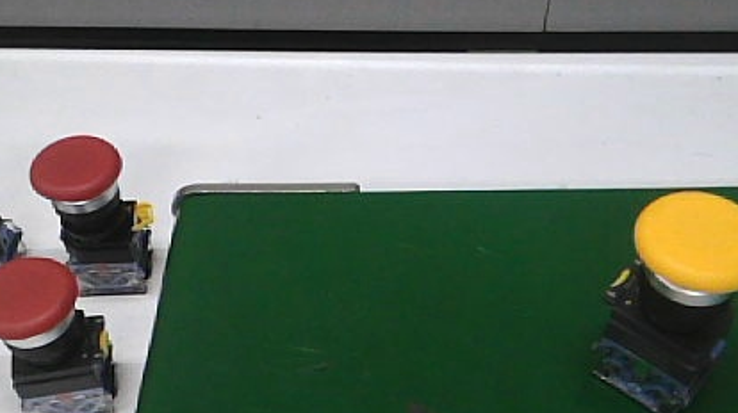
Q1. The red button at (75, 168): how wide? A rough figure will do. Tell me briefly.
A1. About 4 cm across.

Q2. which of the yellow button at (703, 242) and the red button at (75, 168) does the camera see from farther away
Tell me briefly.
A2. The red button is farther.

